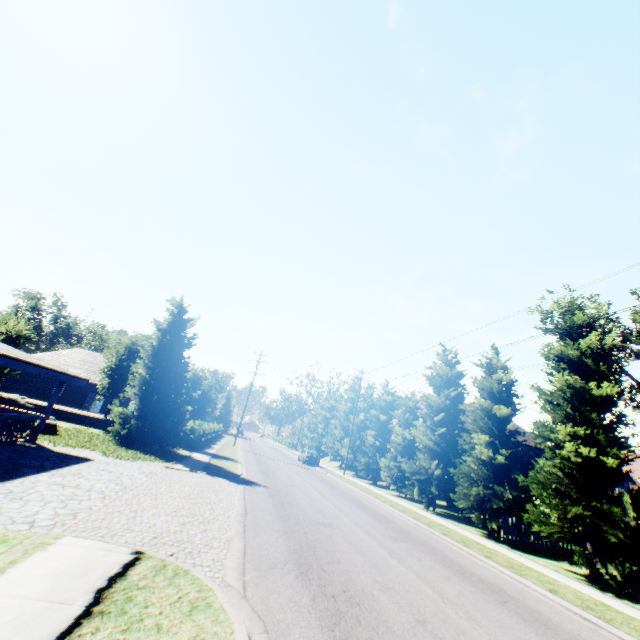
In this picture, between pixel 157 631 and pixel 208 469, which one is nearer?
pixel 157 631

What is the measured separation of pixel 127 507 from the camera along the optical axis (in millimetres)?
8117

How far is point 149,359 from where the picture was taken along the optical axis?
69.7 ft

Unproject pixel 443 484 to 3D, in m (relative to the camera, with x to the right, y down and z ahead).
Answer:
(8.19, 10.91, 21.22)

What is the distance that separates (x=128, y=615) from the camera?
3961mm

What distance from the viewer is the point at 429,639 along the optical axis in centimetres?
527

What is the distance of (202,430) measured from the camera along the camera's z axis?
1092 inches

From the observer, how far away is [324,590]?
6.12 meters

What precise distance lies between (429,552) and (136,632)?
10.2 m

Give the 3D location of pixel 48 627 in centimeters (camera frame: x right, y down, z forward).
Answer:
(-294, 333, 346)

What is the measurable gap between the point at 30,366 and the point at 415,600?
535 inches

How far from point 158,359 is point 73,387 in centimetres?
2978

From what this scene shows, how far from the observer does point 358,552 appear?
898 centimetres

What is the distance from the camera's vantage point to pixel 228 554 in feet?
22.0

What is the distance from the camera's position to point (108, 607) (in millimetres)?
4020

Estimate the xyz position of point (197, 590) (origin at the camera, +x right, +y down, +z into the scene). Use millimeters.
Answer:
(-1874, 4137, 4895)

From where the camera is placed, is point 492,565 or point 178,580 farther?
point 492,565

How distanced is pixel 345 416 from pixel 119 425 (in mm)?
29653

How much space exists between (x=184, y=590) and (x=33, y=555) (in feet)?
7.61

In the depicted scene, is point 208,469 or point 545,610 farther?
point 208,469

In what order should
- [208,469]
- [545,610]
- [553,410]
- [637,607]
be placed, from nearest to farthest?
[545,610] < [637,607] < [553,410] < [208,469]

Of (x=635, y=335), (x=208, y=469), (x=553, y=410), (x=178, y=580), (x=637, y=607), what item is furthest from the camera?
(x=635, y=335)

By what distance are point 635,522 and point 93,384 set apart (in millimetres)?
51311
